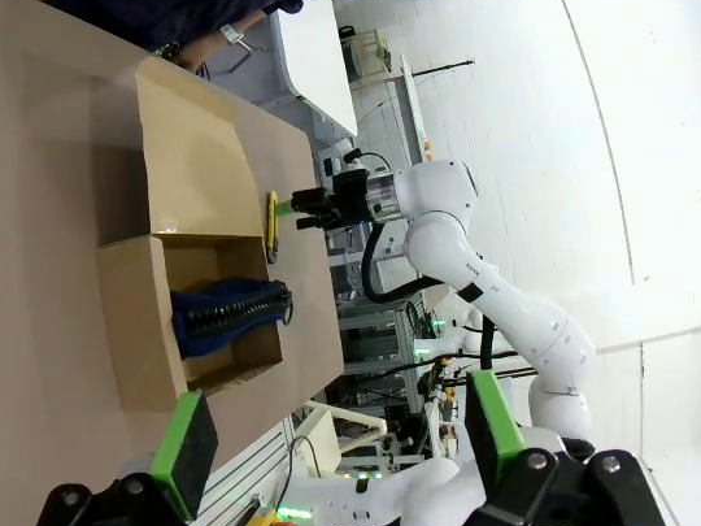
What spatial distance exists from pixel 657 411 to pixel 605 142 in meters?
2.460

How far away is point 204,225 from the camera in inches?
20.75

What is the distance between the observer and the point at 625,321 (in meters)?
3.662

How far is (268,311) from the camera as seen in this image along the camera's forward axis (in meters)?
0.555

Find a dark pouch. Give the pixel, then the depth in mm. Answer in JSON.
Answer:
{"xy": [223, 314], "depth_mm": 479}

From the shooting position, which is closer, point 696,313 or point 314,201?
point 314,201

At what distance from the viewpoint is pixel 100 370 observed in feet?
1.437

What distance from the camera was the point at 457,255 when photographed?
0.718m

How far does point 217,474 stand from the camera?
78.8cm

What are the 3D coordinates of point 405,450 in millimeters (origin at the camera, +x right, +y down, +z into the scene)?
(343, 1141, 2705)

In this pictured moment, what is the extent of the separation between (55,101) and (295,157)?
64.7 cm

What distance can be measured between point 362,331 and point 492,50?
9.419 ft

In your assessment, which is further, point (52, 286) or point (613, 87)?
point (613, 87)

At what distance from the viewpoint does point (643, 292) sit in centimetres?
359.7

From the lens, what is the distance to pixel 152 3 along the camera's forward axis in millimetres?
540

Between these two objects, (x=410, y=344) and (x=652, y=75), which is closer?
(x=410, y=344)

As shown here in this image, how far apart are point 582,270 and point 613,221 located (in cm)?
52.3

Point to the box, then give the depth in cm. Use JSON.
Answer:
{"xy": [135, 330], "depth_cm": 44.4}

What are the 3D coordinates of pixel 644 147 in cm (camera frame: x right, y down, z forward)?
(264.1, -102.1, 354.9)
